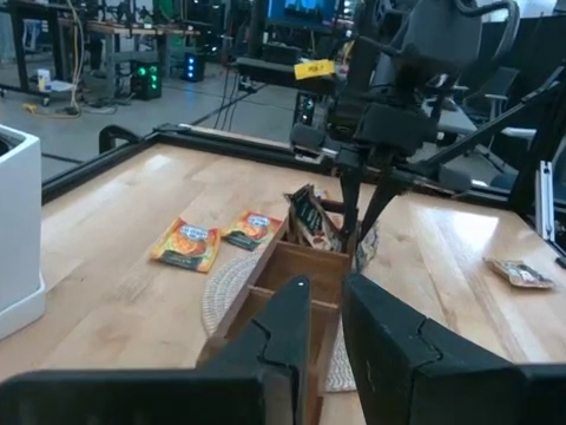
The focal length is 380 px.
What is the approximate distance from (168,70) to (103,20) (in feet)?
3.151

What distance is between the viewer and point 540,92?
62.6cm

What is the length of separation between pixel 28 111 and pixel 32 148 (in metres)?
3.599

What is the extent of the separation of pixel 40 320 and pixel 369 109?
328 mm

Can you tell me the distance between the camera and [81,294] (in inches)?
13.50

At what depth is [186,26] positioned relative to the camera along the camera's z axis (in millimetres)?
4065

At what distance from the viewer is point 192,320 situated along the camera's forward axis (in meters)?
0.335

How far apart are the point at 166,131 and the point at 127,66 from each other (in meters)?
3.378

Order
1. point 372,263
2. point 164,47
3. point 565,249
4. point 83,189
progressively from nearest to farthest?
1. point 372,263
2. point 83,189
3. point 565,249
4. point 164,47

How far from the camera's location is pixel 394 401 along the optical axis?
68mm

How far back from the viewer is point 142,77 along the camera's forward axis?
12.031 ft

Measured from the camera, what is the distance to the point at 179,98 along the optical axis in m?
4.172

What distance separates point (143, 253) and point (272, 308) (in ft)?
1.202

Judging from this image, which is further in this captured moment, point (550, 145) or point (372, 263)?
point (550, 145)

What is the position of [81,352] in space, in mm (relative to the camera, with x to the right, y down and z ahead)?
(-153, 106, 288)

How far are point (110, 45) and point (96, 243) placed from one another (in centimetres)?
363.6

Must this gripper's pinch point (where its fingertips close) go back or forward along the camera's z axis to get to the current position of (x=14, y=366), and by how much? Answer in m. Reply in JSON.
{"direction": "forward", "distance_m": 0.160}

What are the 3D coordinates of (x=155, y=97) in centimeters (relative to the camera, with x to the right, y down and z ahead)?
(-134.2, -120.5, 401.6)

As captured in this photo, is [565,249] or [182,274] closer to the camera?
[182,274]

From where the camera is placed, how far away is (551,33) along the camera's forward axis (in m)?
2.641

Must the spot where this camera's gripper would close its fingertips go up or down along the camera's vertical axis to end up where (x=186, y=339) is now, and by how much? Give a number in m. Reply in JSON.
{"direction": "down", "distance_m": 0.085}

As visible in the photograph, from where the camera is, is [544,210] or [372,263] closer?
[372,263]

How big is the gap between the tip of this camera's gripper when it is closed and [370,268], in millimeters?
359

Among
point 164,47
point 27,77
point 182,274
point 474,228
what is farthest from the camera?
point 164,47

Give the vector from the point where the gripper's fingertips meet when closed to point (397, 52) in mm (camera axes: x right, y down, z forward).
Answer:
(86, -155, 213)

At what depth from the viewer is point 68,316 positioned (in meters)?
0.317

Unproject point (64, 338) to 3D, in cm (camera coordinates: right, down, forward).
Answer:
(-17.1, 9.8, 29.8)
